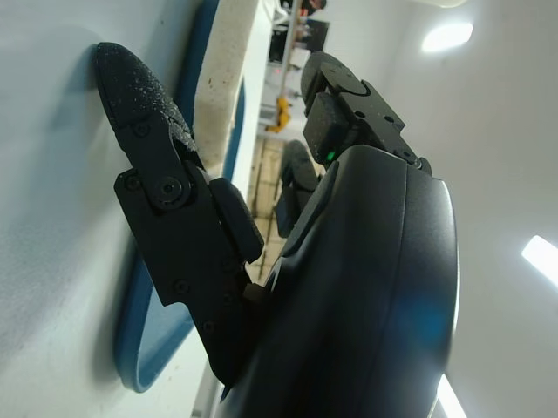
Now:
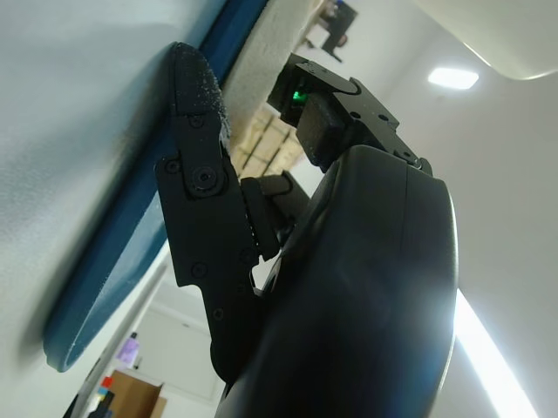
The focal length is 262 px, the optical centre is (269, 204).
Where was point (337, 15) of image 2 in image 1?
[311, 32]
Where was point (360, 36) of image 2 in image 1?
[339, 40]
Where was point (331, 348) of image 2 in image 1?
on the gripper
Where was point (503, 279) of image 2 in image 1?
out of view
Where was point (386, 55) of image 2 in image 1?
[371, 45]
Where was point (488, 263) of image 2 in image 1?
out of view
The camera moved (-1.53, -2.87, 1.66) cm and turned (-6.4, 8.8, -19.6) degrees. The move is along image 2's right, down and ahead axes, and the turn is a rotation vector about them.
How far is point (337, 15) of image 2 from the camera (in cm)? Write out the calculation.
Match in image 1: (311, 32)
Lens distortion: small
Corrected for the turn = (311, 32) rotated by (6.4, -8.8, 19.6) degrees = (336, 13)
Disparity in y = 13 − 15 = -2 px, too small to triangulate
Estimated depth ≈ 332.5 cm
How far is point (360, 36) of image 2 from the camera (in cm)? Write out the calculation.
Match in image 1: (339, 40)
Lens distortion: small
Corrected for the turn = (339, 40) rotated by (6.4, -8.8, 19.6) degrees = (358, 34)
Disparity in x = 358 − 360 = -2 px, too small to triangulate
Estimated depth ≈ 340.7 cm
